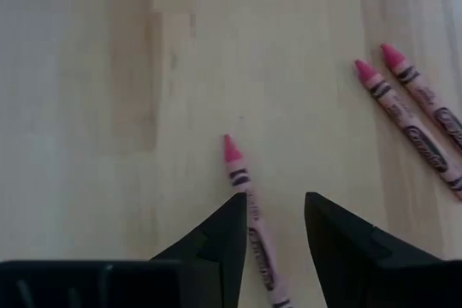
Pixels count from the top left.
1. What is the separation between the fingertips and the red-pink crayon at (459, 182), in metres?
roughly 0.096 m
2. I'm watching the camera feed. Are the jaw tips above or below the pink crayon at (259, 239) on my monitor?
above
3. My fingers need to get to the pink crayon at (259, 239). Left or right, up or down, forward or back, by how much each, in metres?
left: 0.007 m, down: 0.023 m and forward: 0.008 m
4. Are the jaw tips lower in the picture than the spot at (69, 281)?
no
